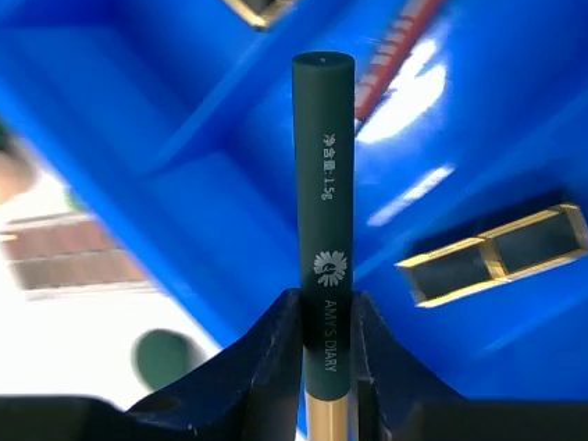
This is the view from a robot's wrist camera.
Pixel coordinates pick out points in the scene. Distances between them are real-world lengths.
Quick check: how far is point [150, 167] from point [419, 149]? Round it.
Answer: 4 inches.
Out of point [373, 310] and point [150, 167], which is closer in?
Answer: Point [373, 310].
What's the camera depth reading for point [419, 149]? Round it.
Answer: 9 inches.
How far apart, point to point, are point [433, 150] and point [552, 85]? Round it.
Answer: 2 inches.
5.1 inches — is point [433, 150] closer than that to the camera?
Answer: No.
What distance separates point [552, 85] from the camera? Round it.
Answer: 8 inches.
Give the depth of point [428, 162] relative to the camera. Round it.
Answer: 9 inches.
